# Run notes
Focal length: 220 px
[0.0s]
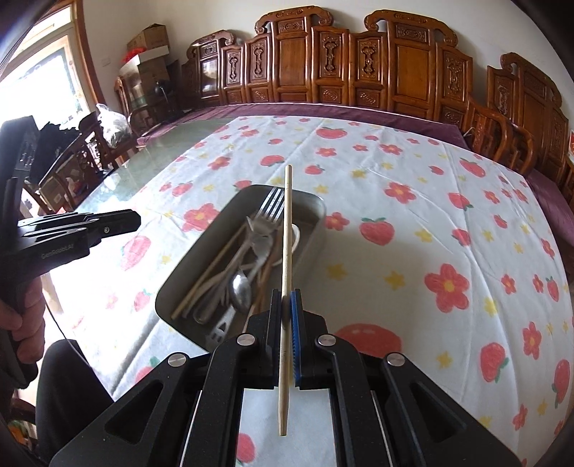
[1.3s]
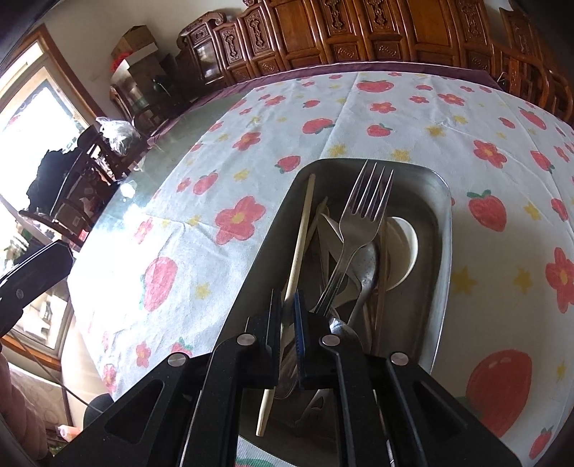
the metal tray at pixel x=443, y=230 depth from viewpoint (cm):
12.8
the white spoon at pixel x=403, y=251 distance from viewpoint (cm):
13.9
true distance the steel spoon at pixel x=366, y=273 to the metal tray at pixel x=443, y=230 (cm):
6.6
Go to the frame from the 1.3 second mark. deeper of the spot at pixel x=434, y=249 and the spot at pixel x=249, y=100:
spot at pixel x=249, y=100
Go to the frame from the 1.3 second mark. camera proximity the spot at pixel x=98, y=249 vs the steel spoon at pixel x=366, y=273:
steel spoon at pixel x=366, y=273
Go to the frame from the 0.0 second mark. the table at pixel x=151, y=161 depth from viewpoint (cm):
58.5
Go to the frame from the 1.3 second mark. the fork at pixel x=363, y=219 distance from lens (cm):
14.3
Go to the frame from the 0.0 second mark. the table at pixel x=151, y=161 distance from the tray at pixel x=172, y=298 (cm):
58.2
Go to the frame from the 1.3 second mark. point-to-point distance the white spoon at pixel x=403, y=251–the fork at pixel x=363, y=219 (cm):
3.8
